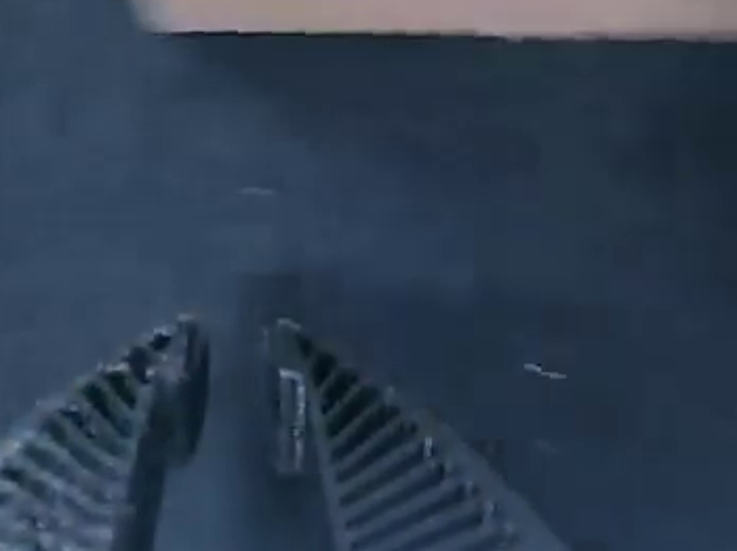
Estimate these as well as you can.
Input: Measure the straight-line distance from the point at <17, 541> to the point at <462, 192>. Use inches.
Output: approximately 3.1 in
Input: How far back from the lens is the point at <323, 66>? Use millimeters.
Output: approximately 141 mm
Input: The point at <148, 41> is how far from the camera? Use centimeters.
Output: approximately 13.9 cm
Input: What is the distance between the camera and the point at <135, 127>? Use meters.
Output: approximately 0.139 m
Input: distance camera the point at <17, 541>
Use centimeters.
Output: approximately 9.0 cm
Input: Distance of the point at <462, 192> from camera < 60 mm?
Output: no
